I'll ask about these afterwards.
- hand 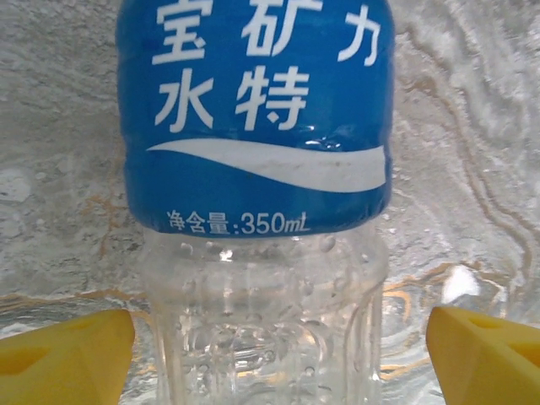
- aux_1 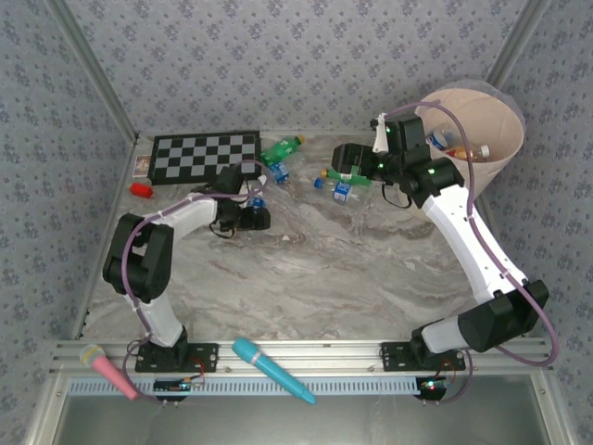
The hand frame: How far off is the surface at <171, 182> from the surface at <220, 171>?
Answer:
around 1.0 centimeters
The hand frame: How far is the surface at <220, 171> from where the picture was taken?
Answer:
around 6.0 centimeters
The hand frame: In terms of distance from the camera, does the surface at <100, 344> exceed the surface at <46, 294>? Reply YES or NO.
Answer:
NO
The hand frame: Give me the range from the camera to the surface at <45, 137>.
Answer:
around 9.9 centimeters
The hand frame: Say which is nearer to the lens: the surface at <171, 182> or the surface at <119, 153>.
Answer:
the surface at <171, 182>
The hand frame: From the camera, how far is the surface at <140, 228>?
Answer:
around 11.1 centimeters
